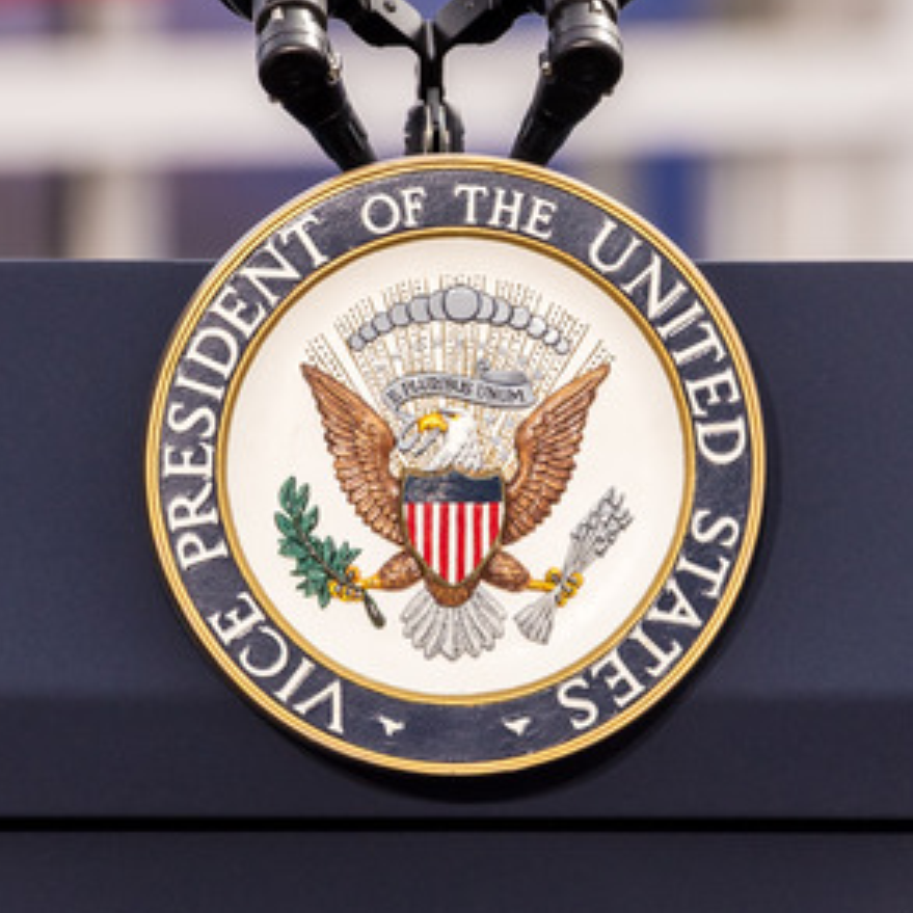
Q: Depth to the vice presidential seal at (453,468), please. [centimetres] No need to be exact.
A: The camera is 105 cm from the vice presidential seal at (453,468).
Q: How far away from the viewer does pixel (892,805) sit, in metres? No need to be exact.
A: 1.07 m, roughly.
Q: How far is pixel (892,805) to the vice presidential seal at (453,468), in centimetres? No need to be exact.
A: About 17 cm apart.
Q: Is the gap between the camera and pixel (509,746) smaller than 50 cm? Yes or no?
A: no
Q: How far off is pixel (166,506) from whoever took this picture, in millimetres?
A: I'd say 1036 mm.
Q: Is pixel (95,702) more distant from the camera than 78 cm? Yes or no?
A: yes
